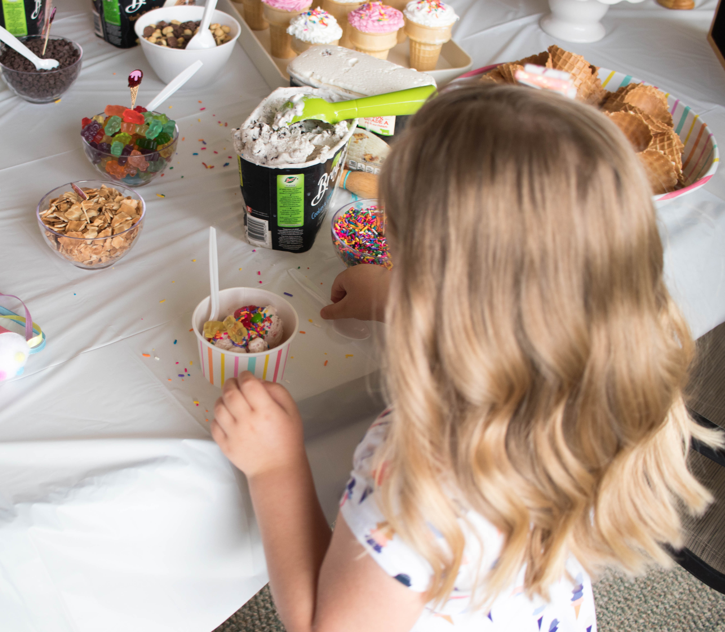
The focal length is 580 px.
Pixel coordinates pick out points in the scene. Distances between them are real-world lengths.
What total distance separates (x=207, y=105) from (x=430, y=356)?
875 millimetres

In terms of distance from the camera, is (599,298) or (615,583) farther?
(615,583)

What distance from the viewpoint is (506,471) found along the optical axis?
1.78ft

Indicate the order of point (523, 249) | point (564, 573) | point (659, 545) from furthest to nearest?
point (659, 545) → point (564, 573) → point (523, 249)

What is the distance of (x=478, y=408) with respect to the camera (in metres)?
0.53

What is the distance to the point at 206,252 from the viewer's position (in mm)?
895

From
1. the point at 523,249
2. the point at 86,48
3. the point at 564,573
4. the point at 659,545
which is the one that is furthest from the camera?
the point at 86,48

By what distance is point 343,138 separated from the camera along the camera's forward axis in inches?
34.3

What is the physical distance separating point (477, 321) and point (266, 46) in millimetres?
1164

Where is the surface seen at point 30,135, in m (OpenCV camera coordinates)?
(-0.59, -0.32, 1.04)

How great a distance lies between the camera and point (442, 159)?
49 centimetres

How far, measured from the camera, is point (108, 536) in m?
0.60

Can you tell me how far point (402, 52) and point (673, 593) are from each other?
1496 mm

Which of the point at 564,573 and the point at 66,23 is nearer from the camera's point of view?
the point at 564,573

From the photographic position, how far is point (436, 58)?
1.39 meters

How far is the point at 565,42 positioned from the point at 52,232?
4.64 feet

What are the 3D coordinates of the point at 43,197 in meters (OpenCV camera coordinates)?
(-0.45, -0.17, 0.83)

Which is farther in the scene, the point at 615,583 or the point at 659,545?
the point at 615,583

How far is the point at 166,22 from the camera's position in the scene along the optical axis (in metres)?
1.20

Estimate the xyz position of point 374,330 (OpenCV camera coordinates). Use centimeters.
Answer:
(2, 2, 82)

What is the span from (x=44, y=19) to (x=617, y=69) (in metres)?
1.33

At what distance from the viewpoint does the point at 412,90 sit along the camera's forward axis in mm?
947

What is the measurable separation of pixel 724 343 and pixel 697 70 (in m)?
0.77
